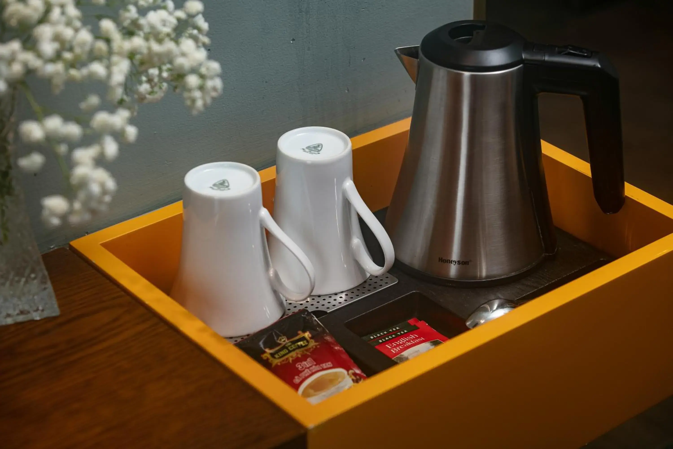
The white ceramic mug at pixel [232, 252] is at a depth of 0.915 m.
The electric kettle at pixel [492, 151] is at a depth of 0.970 m.
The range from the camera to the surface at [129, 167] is 1.012 m.
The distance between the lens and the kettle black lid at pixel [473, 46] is 0.955 m.
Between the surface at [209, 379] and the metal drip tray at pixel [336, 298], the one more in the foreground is the surface at [209, 379].
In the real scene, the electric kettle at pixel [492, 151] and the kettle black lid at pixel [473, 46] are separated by 0.083 m, point to point.
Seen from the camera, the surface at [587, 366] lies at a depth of 0.960 m.
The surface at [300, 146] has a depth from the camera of 0.973 m.
